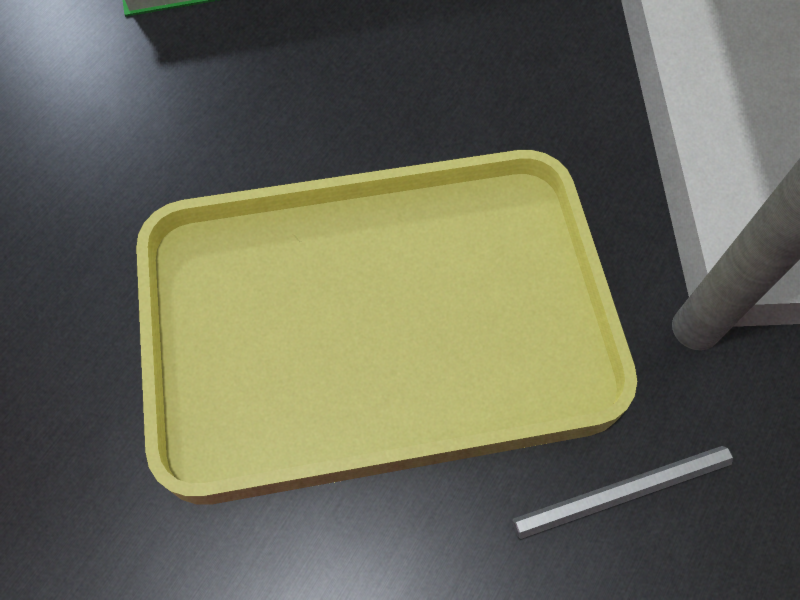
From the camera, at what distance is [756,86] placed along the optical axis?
0.260 meters

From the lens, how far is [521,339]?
235 millimetres

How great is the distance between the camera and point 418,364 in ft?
0.758

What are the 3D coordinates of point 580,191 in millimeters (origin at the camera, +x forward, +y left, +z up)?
(261, -61, 37)

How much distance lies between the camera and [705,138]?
0.824 feet

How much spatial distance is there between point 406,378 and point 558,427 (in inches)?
1.81

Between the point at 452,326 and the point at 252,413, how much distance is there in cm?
6.5

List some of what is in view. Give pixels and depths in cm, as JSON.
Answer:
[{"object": "tray", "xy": [373, 326], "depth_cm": 23.6}]

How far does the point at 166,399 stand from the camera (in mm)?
226

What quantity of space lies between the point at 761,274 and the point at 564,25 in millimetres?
143

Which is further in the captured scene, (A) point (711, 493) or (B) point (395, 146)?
(B) point (395, 146)

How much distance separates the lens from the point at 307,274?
0.244 metres

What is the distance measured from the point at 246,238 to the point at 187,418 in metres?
0.061

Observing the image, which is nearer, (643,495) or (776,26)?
(643,495)

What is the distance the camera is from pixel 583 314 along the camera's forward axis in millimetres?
238

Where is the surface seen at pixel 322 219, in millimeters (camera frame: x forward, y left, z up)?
(252, 25, 26)

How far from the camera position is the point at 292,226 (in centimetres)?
25.1
